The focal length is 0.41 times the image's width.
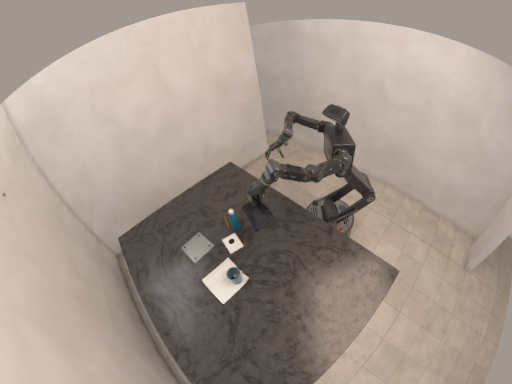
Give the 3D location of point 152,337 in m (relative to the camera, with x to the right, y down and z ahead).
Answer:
(-1.010, 1.419, 1.506)

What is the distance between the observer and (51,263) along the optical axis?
0.850 m

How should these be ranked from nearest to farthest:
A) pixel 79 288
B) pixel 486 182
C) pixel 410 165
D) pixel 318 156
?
pixel 79 288 → pixel 486 182 → pixel 410 165 → pixel 318 156

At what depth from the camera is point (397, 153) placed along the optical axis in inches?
82.78

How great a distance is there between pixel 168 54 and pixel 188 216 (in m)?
1.582

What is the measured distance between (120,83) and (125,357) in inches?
88.44

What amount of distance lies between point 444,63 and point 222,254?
253.1cm

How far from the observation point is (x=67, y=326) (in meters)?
0.639

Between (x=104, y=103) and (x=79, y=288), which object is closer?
(x=79, y=288)

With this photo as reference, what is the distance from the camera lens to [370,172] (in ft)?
8.536

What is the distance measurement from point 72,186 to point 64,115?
0.716m

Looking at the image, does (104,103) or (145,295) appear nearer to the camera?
(145,295)

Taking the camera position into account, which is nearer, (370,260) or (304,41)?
(370,260)

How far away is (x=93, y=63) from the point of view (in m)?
1.175

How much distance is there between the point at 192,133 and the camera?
2.267 metres

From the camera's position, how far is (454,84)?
1.118 m

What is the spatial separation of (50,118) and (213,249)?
1.856 metres

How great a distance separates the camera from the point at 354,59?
1.836 meters

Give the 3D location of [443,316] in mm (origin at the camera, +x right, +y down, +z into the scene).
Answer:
(1804, 1198, 1154)

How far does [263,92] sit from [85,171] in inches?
116.64

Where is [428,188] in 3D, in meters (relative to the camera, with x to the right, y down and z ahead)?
(2.122, -0.043, 1.946)

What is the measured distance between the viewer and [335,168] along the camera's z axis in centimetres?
116.7

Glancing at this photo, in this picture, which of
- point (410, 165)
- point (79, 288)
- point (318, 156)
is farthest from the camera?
point (318, 156)
